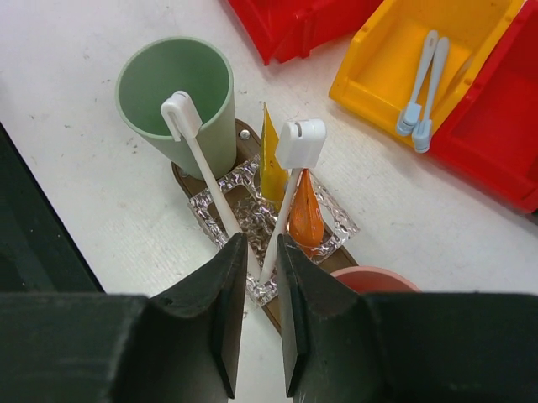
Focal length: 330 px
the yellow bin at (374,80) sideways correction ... 134 millimeters to the right
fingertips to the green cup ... 193 millimeters
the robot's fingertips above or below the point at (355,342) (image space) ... above
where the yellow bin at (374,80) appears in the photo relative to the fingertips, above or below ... above
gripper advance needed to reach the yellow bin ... 289 millimeters
